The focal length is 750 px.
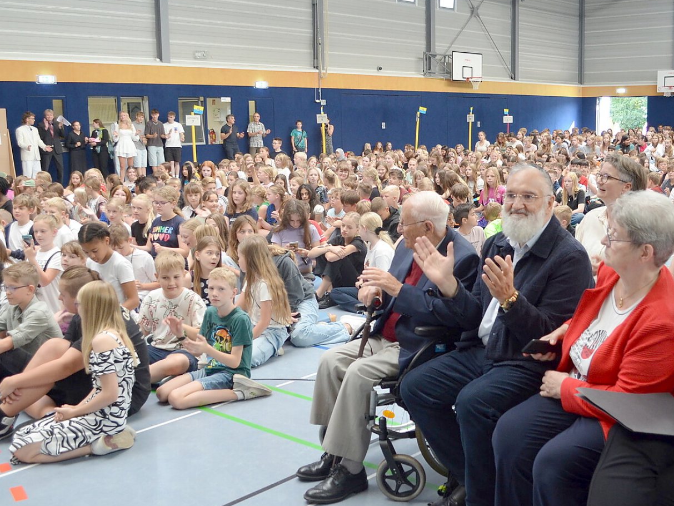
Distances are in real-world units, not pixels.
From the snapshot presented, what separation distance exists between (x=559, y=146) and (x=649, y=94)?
10.7 metres

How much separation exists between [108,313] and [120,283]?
1.65 meters

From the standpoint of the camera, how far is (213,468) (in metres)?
4.34

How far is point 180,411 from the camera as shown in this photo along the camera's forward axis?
17.3 ft

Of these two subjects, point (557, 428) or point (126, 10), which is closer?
point (557, 428)

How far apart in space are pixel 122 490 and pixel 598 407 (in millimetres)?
2681

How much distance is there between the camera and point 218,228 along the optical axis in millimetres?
7558

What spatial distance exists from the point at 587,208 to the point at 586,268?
7.70m

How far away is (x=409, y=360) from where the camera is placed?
3.83 metres

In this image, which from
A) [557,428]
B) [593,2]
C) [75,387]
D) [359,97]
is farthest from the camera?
[593,2]

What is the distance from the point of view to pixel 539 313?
3265mm

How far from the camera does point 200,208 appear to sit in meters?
9.27

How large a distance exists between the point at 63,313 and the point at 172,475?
2.11m

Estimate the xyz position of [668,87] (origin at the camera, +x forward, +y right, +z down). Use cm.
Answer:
(3003, 1314, -657)

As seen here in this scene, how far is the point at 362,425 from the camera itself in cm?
385

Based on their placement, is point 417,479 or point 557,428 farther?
point 417,479

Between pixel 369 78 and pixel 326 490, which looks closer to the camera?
pixel 326 490

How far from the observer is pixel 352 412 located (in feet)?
12.6

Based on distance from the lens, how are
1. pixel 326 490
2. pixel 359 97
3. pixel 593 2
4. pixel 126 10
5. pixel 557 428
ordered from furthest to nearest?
pixel 593 2 > pixel 359 97 > pixel 126 10 > pixel 326 490 > pixel 557 428

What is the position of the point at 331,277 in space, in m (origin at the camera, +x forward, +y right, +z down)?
(8.16, -0.06, 0.26)

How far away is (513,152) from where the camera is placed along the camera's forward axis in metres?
17.0

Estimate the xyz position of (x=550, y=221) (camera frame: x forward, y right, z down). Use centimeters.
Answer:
(353, 100, -15)

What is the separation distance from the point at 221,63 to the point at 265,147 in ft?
8.89
